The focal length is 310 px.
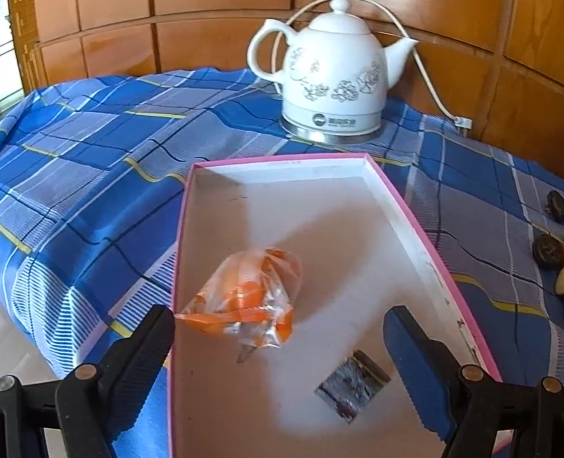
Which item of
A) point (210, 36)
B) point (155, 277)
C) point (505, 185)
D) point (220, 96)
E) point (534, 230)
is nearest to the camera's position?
point (155, 277)

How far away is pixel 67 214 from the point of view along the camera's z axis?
260mm

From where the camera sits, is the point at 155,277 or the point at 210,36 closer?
the point at 155,277

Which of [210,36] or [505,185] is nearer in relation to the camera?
[505,185]

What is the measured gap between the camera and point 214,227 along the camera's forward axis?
27.3 cm

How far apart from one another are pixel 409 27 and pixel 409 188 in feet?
1.103

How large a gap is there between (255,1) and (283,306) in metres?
0.605

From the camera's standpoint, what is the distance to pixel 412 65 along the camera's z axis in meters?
0.461

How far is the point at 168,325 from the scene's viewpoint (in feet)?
0.342

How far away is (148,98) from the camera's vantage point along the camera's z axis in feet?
1.829

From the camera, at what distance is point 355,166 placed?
323 mm

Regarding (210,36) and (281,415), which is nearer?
(281,415)

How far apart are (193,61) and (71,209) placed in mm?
546

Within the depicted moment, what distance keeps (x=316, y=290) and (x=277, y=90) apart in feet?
1.359

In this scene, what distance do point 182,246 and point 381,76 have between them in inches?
12.80

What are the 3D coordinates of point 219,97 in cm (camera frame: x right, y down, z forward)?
(-11.7, -24.7, 53.6)

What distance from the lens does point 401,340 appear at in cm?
9.7

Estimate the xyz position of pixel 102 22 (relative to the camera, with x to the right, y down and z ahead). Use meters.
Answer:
(-0.535, -0.613, 0.654)

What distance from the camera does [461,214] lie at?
0.976 ft

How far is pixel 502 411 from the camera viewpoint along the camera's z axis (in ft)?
0.182

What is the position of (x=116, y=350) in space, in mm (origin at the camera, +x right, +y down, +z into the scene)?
(-50, 37, 79)

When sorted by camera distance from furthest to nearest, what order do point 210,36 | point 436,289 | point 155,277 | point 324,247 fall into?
point 210,36, point 324,247, point 155,277, point 436,289

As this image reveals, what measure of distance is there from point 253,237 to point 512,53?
0.528 metres
